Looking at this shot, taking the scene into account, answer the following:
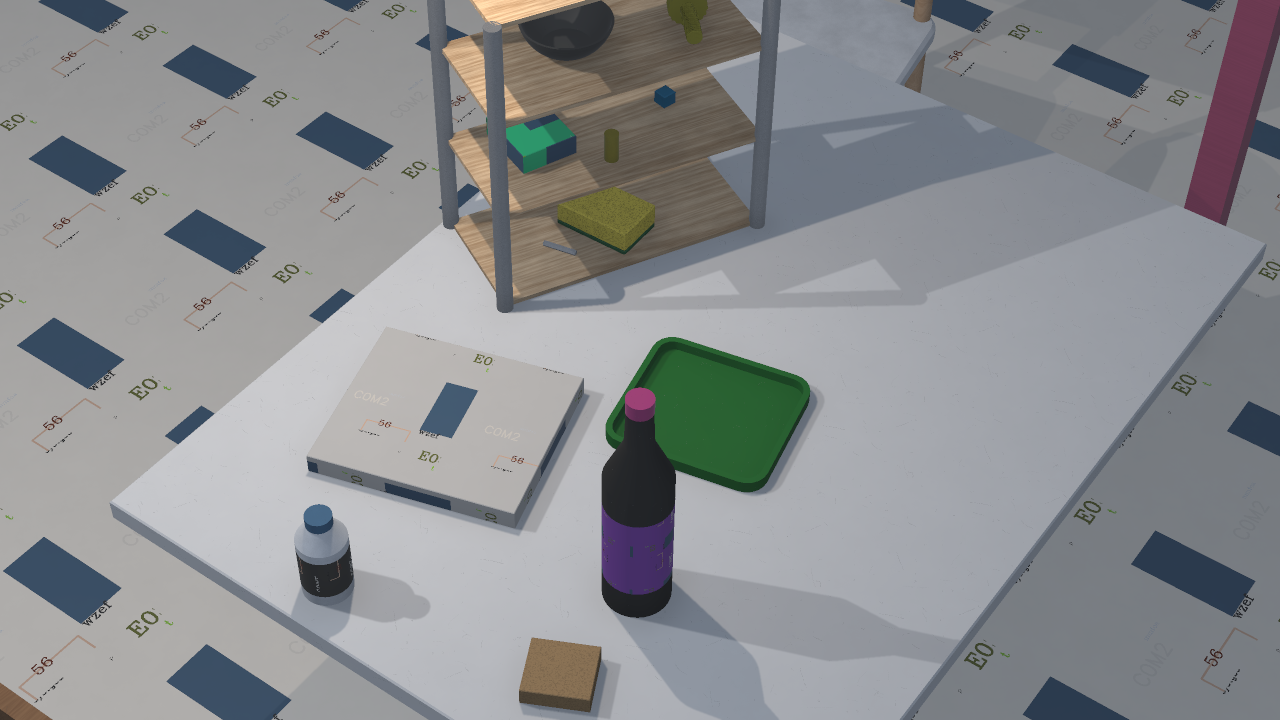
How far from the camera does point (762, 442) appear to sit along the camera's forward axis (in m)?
2.44

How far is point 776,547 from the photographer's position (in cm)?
233.7

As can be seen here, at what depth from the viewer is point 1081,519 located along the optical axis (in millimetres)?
3289

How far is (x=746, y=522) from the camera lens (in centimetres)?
236.1

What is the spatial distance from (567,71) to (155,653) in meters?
1.17

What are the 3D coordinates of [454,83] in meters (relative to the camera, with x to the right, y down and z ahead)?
(-0.352, -0.524, 4.024)

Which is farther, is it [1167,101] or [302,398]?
[1167,101]

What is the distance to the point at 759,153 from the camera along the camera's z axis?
102.84 inches

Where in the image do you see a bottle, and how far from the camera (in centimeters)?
[637, 516], 214.7 centimeters

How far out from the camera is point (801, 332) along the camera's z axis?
2.57 m

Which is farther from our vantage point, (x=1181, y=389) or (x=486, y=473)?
(x=1181, y=389)

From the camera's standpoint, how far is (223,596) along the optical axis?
316.3 cm

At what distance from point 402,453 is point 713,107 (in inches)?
23.86

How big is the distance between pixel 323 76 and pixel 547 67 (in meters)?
1.65

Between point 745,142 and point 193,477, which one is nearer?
point 193,477

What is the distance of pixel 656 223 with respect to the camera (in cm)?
269.7

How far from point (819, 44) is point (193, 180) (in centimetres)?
119.2

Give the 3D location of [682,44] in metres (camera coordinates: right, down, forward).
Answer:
(0.050, -0.372, 2.503)
